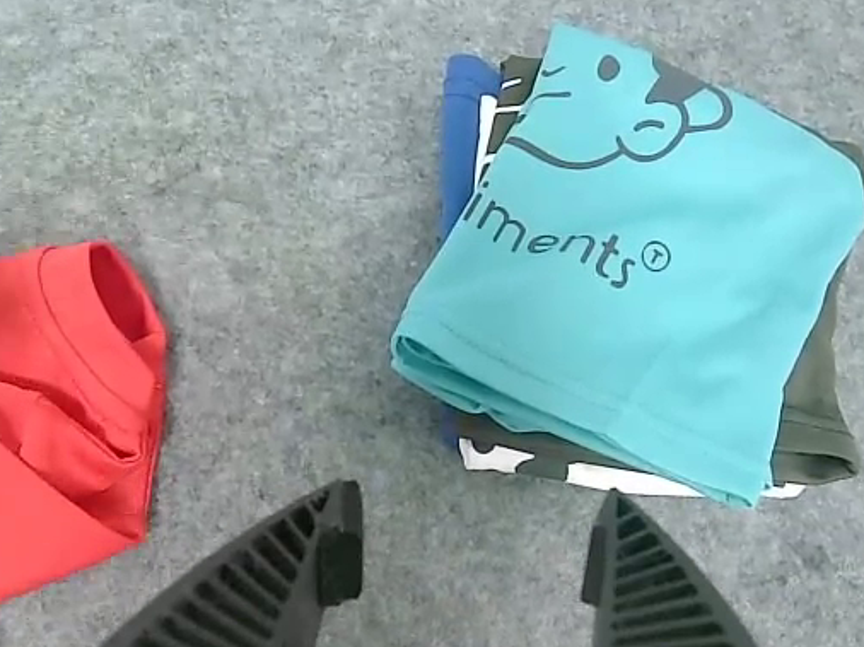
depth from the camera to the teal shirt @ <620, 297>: 28.5 centimetres
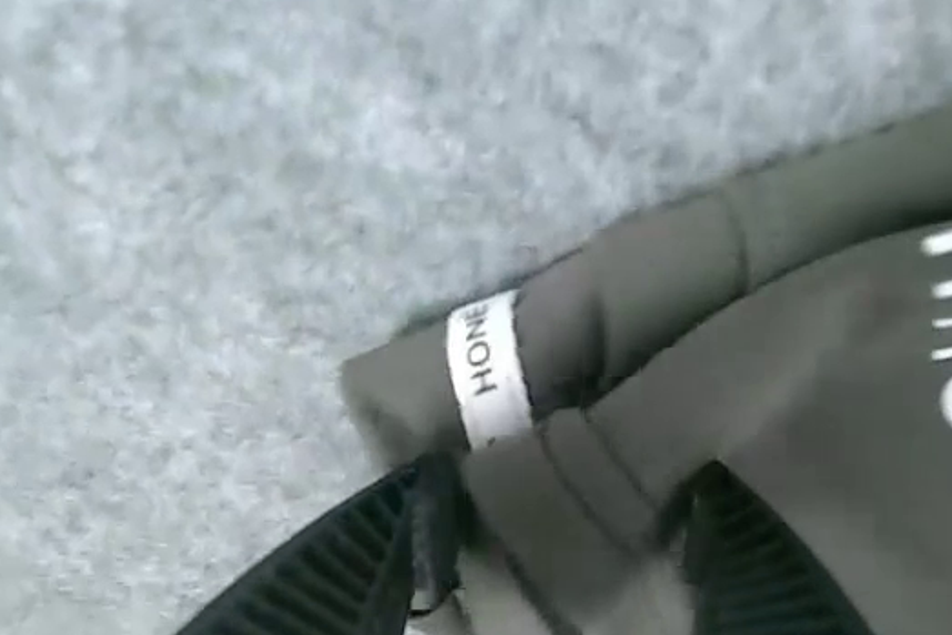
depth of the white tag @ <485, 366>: 12.8 centimetres
